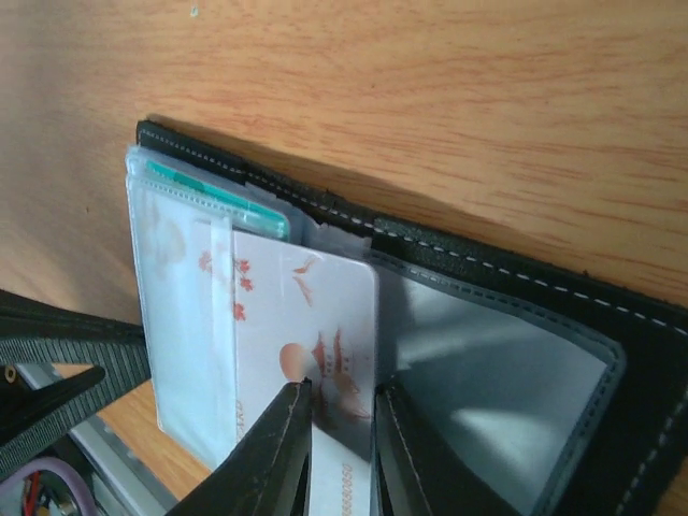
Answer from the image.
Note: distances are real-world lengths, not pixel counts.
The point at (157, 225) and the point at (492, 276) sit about 0.09 m from each other.
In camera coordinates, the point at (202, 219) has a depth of 0.10 m.
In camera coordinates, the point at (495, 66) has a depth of 0.07 m.
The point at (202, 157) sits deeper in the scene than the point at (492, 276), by 0.04 m.
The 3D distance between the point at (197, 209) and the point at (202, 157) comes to 0.02 m.
